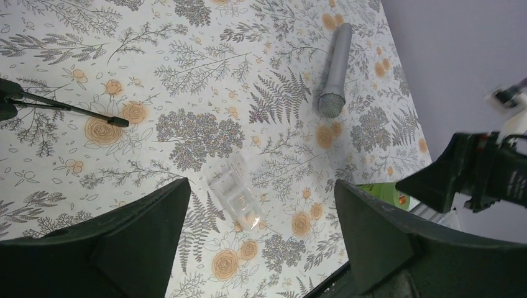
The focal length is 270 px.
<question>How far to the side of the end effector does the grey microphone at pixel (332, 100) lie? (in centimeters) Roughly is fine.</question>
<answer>right by 13</answer>
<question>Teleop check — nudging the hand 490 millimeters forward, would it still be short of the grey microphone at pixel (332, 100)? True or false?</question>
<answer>False.</answer>
